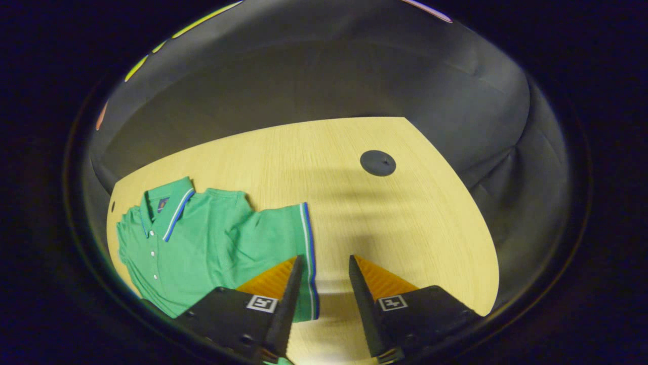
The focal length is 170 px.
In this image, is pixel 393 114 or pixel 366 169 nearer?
pixel 366 169

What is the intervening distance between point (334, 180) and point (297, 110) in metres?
0.17

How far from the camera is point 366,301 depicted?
7.0 centimetres

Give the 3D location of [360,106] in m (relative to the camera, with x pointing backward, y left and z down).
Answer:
(-0.270, -0.067, -0.175)

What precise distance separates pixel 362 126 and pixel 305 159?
0.454 feet

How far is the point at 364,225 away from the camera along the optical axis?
0.17 m

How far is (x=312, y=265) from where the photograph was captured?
0.14 m

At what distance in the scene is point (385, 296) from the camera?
7.1 centimetres

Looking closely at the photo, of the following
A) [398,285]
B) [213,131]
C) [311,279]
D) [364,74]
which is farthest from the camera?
[213,131]

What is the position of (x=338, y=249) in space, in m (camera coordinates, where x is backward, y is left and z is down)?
(-0.151, -0.013, 0.071)

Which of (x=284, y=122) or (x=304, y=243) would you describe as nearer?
(x=304, y=243)

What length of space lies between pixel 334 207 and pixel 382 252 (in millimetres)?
76

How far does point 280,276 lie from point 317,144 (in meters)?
0.21

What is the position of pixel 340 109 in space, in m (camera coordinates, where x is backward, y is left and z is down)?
(-0.273, -0.029, -0.166)

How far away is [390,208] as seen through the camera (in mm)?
177

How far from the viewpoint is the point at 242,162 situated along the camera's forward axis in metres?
0.22

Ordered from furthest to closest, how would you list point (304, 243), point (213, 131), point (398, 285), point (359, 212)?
1. point (213, 131)
2. point (359, 212)
3. point (304, 243)
4. point (398, 285)

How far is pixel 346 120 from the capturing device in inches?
11.39

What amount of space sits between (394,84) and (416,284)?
1.119ft

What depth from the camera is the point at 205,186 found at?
0.20 m

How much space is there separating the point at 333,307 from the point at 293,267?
0.07 metres

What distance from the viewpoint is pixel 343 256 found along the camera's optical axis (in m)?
0.15

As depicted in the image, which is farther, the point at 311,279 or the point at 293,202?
the point at 293,202
